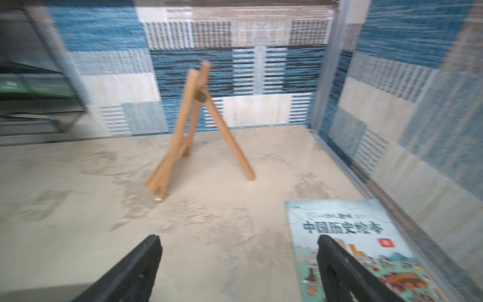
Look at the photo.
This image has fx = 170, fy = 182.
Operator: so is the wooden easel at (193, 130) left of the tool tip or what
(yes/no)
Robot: yes
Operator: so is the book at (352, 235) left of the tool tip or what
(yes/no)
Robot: no
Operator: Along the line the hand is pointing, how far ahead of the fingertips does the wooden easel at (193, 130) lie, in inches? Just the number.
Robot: 14.3
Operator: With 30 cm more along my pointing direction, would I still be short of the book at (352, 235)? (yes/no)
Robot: no
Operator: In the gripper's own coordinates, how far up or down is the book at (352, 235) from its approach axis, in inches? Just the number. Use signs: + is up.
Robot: -7.2
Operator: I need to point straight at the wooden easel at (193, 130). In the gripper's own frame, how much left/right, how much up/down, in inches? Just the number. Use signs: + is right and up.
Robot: -4.9, -2.8
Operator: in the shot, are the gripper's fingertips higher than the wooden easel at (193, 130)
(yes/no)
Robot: no
